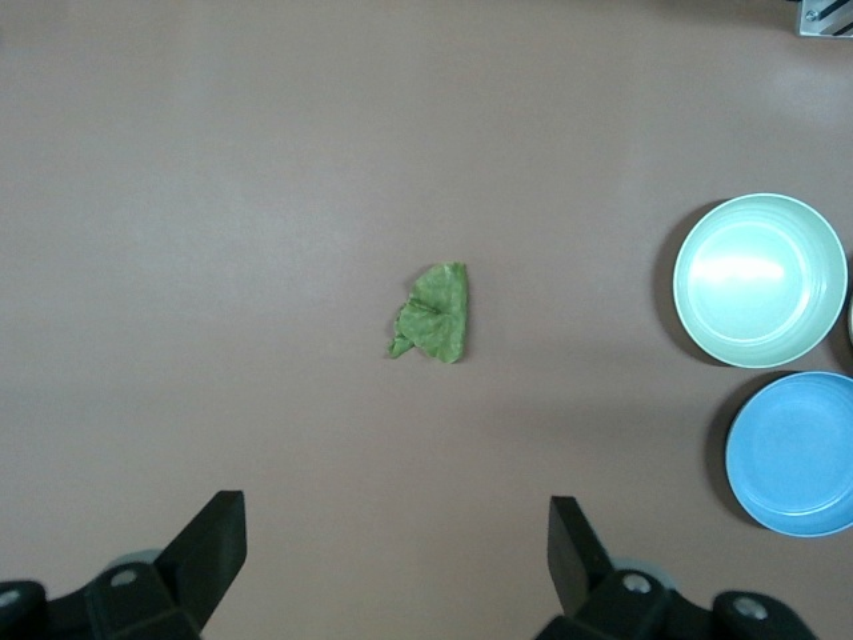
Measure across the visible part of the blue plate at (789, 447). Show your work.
Actual size ≈ 18.8 cm
Edges: (789, 376), (789, 534)
Size in the image = 534 - 376 = 158 px
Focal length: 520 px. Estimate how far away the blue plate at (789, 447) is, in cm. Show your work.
Depth = focal length · actual size / size in the image = 520 · 18.8 / 158 = 61.9 cm
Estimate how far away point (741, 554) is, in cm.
62.7
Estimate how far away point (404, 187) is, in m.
0.600
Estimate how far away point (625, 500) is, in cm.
62.3
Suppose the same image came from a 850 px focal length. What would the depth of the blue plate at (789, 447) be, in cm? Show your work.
Depth = focal length · actual size / size in the image = 850 · 18.8 / 158 = 101.1 cm
